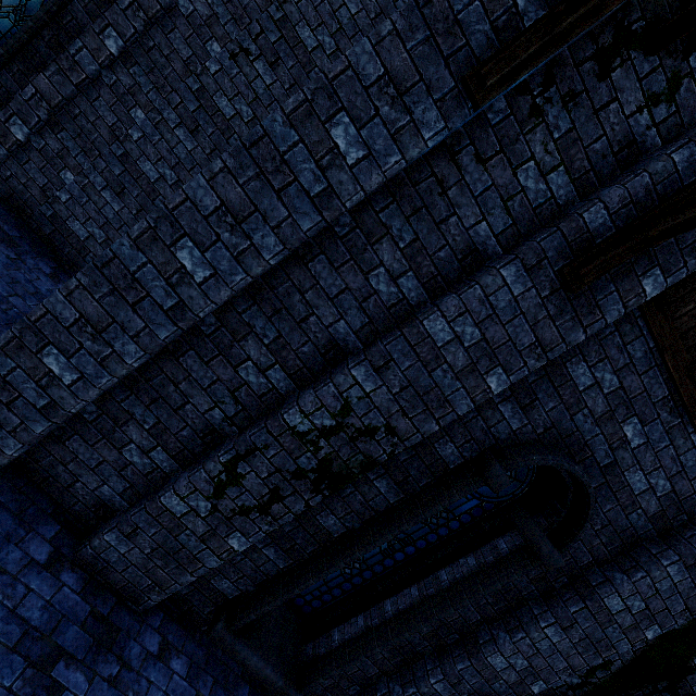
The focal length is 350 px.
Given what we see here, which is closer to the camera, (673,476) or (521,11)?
(521,11)

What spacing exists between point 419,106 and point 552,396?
2.88 meters

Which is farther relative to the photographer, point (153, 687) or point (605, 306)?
point (153, 687)

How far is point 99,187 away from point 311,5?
13.8 feet

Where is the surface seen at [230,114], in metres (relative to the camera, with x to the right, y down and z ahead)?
(-1.80, -3.57, 5.32)

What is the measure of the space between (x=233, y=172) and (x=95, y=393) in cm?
222

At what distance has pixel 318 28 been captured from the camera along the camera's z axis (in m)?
5.06

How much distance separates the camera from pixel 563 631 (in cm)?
400

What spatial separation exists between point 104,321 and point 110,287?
11.4 inches

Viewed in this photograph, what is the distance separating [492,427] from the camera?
3561 mm

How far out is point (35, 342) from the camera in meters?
2.88

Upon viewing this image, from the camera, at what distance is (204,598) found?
4.06m

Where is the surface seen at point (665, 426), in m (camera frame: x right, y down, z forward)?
(3.30, 0.82, 3.62)

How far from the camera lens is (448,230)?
3018 mm

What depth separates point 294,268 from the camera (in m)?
3.06

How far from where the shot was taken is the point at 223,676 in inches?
161

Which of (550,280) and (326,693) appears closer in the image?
(550,280)

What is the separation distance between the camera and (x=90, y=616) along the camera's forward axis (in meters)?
3.35

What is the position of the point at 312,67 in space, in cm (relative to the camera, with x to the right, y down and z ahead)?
(-53, -417, 519)

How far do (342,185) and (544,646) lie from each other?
17.8ft

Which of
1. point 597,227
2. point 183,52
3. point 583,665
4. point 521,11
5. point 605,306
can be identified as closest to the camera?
point 521,11

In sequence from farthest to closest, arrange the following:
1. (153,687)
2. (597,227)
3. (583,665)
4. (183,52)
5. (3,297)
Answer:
(183,52) > (3,297) > (583,665) > (153,687) > (597,227)

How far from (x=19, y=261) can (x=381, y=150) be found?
18.5ft
